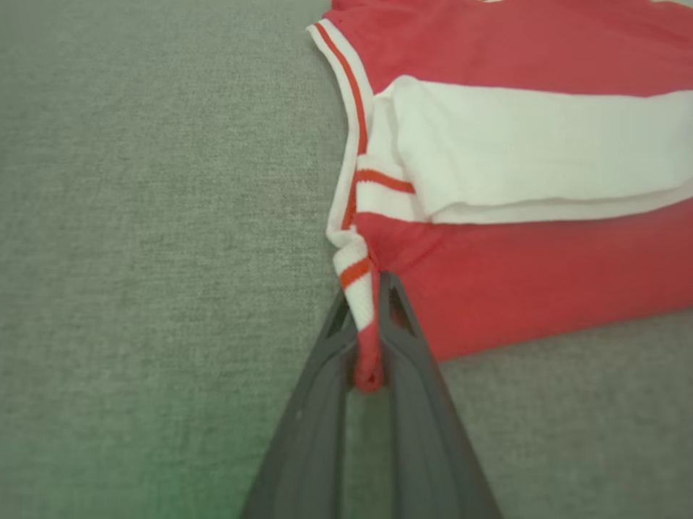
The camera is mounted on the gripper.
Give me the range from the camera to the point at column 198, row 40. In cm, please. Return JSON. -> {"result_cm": 17.1}
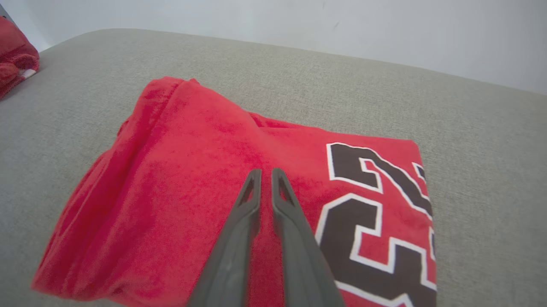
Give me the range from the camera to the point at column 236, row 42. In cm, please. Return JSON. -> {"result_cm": 35.6}
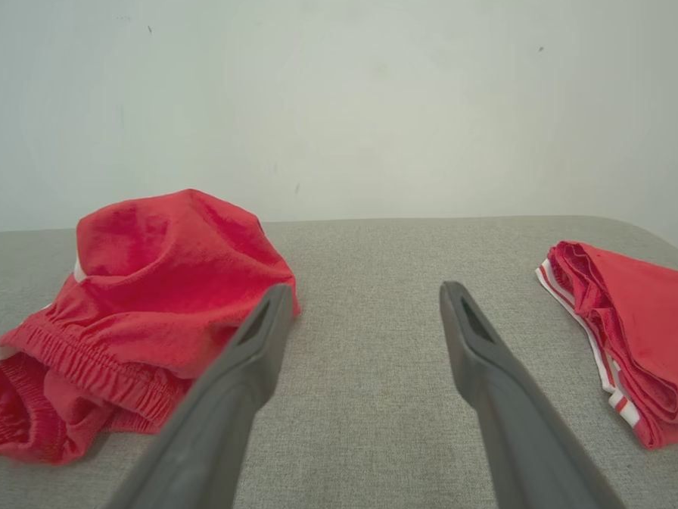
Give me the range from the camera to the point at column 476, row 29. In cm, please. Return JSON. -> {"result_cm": 53.2}
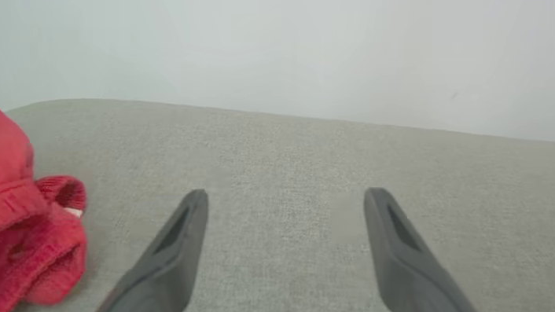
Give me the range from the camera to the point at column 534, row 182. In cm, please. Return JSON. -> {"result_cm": 33.1}
